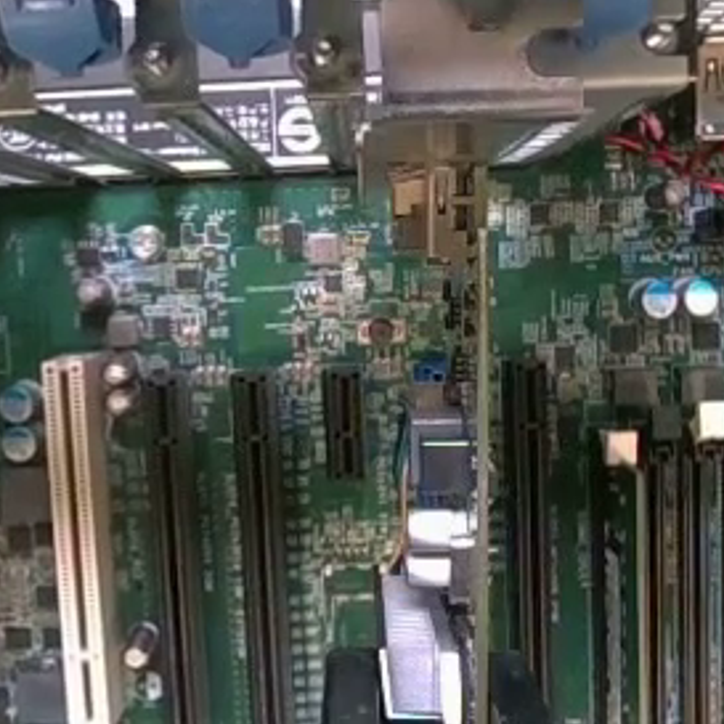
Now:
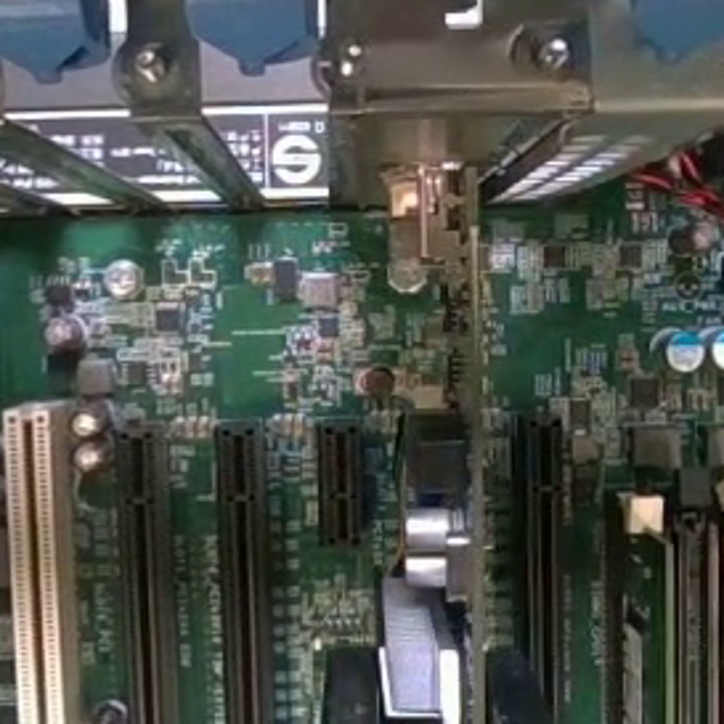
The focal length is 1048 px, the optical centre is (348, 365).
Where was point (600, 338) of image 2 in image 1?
[583, 288]
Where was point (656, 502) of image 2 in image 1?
[631, 436]
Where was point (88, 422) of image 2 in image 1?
[118, 372]
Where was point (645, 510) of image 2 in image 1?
[621, 444]
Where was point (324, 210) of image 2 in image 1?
[328, 176]
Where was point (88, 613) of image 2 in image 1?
[122, 544]
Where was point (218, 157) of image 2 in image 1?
[224, 134]
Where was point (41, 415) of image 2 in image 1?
[75, 365]
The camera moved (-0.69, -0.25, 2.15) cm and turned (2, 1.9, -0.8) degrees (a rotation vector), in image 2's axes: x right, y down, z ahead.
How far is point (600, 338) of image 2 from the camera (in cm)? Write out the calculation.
In image 1: (583, 288)
Lens distortion: small
Corrected for the turn = (583, 288) rotated by (-2, -1.9, 0.8) degrees = (547, 328)
Disparity in x = 547 - 600 = -53 px
Pixels from centre = 547 - 348 = 199 px
Depth = (focal length × move right - pixels from centre × move ahead) / disparity = (1048 × (-0.69) - 199 × 2.15) / (-53) = (-723.12 - 427.85) / (-53) = -1150.97 / (-53) = 21.7 cm
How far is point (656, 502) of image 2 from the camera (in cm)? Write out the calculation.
In image 1: (631, 436)
Lens distortion: small
Corrected for the turn = (631, 436) rotated by (-2, -1.9, 0.8) degrees = (594, 476)
Disparity in x = 594 - 656 = -62 px
Pixels from centre = 594 - 348 = 246 px
Depth = (focal length × move right - pixels from centre × move ahead) / disparity = (1048 × (-0.69) - 246 × 2.15) / (-62) = (-723.12 - 528.9) / (-62) = -1252.02 / (-62) = 20.2 cm
